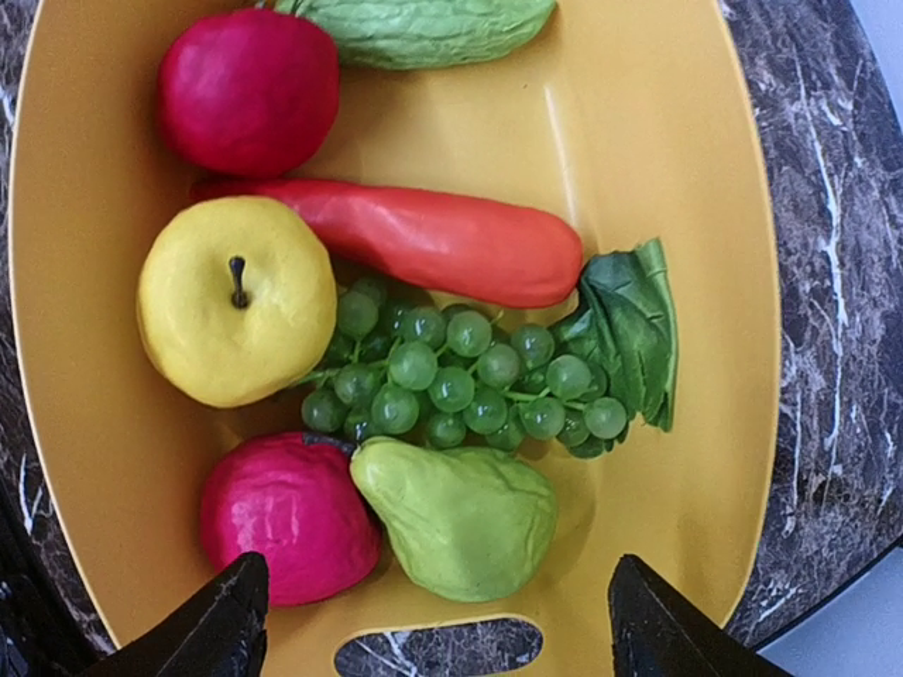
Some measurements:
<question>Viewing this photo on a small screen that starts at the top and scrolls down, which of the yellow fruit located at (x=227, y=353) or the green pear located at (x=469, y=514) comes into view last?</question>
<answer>the green pear</answer>
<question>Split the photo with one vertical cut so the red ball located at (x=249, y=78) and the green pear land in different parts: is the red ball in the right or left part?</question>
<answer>left</answer>
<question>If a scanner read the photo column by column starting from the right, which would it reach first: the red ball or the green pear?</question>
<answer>the green pear</answer>
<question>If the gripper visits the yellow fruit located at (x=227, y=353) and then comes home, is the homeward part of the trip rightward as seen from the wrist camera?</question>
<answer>yes</answer>
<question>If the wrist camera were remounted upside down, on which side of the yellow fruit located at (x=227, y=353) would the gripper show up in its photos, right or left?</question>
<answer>left</answer>
